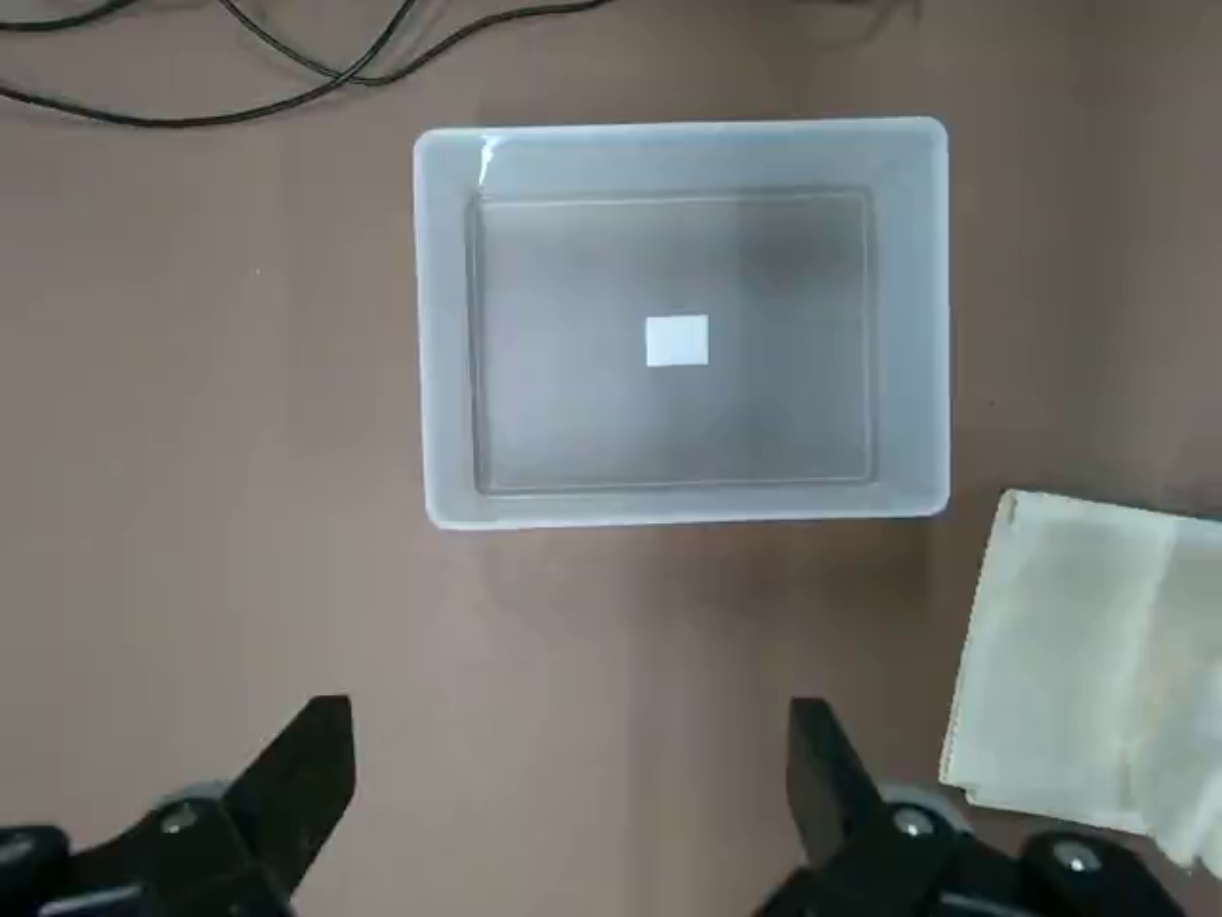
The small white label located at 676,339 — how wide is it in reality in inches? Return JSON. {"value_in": 1.8}
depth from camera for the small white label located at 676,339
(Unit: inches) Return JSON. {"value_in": 21.7}
